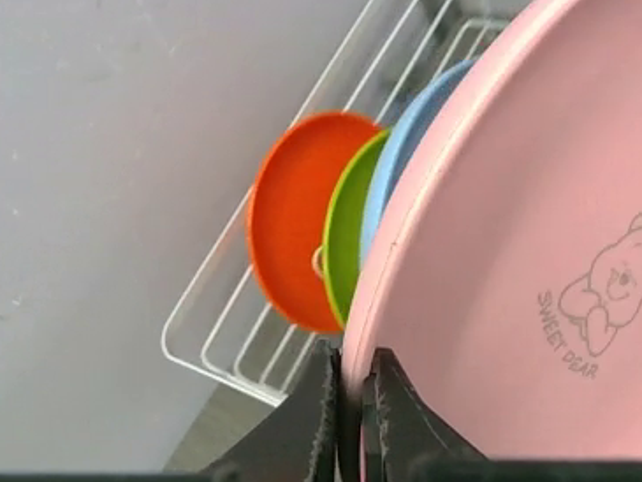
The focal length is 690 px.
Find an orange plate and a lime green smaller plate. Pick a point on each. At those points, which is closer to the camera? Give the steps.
Orange plate: at (303, 166), depth ~ 45.0 cm
Lime green smaller plate: at (345, 210), depth ~ 39.9 cm
Comparison: 39.9 < 45.0
Closer: lime green smaller plate
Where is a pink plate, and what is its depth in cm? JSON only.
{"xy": [635, 236], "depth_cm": 18.4}
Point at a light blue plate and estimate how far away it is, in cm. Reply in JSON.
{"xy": [400, 134], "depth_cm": 32.6}
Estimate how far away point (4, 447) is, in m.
0.441
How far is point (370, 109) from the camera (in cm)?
60.0
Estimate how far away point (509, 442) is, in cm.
18.9
